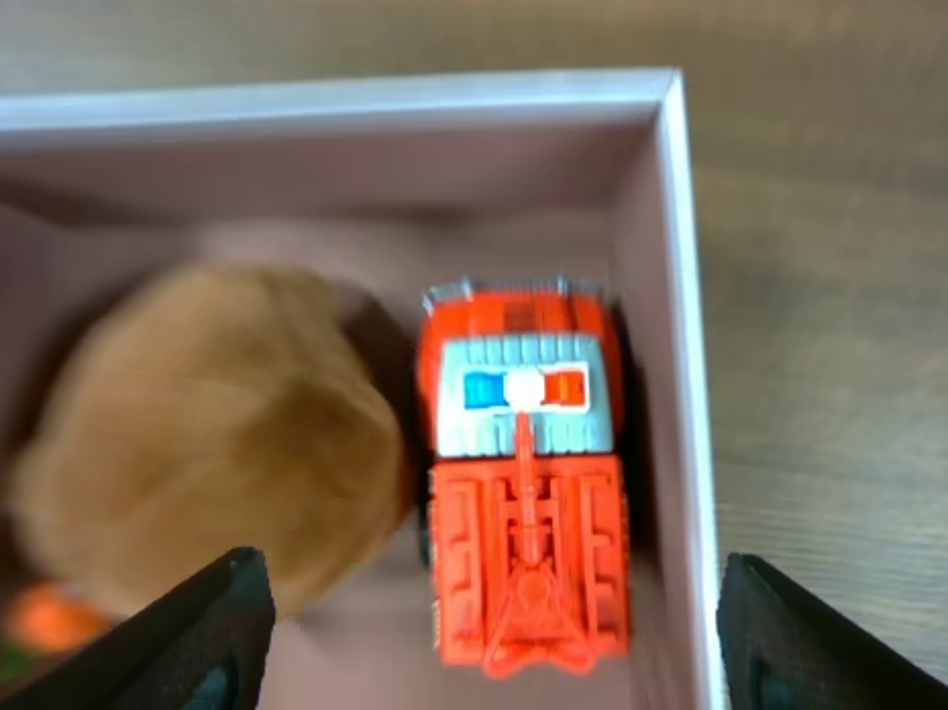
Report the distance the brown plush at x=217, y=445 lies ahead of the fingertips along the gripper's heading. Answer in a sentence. To be level with the brown plush at x=217, y=445, the gripper must still advance 4.4 cm.
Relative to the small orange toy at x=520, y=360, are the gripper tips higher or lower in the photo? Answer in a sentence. In the photo, the gripper tips appear lower than the small orange toy at x=520, y=360.
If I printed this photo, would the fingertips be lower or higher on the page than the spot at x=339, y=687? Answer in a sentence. The fingertips are higher in the photo.
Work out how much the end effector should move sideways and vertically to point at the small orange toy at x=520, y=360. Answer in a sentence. The end effector points straight at the small orange toy at x=520, y=360 after shifting 0.6 cm right and 0.2 cm up.
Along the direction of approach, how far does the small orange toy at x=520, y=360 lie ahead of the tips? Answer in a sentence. Counting only the direction the gripper points, the small orange toy at x=520, y=360 is ahead of the jaw tips by 6.9 cm.
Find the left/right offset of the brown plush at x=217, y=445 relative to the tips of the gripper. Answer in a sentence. In the left-right direction, the brown plush at x=217, y=445 is displaced from the claw by 5.8 cm left.
